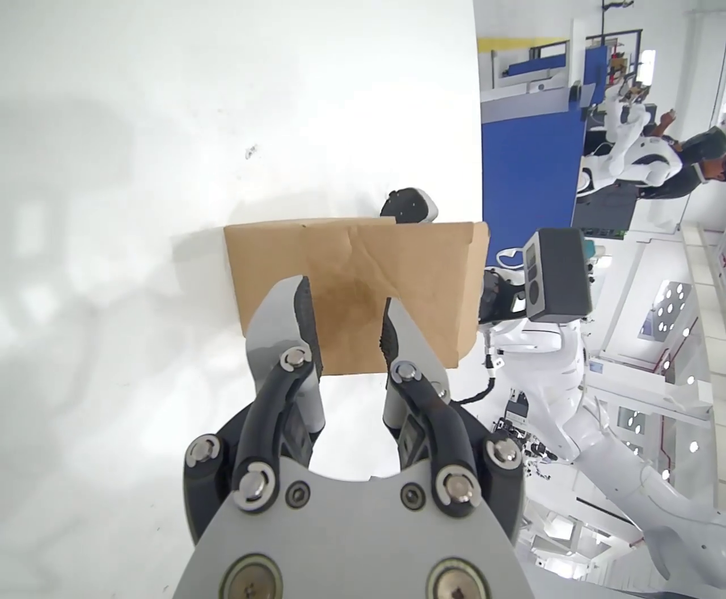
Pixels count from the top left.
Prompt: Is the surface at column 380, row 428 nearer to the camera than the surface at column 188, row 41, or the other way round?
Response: surface at column 188, row 41

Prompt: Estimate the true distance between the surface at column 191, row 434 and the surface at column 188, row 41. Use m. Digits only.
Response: 0.239

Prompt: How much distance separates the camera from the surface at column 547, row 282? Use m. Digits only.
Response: 0.183

